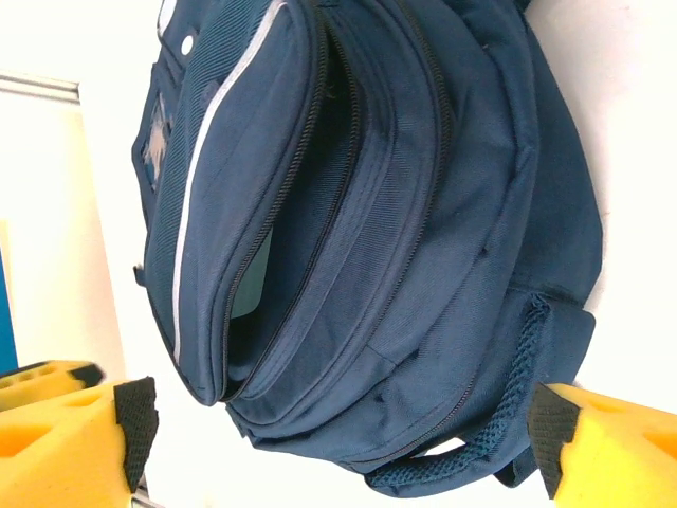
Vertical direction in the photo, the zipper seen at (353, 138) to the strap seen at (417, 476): down.
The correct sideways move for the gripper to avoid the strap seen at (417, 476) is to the left.
